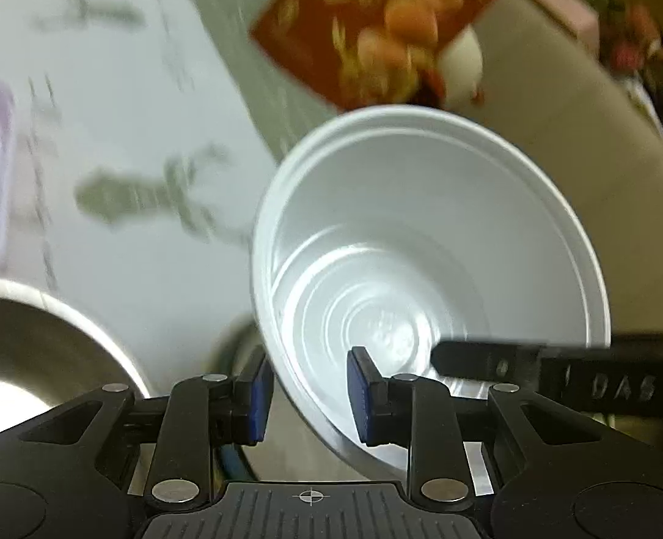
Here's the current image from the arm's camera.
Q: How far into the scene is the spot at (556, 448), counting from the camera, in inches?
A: Close to 2.7 inches.
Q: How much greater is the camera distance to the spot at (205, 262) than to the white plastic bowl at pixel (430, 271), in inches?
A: Looks like 5.4 inches.
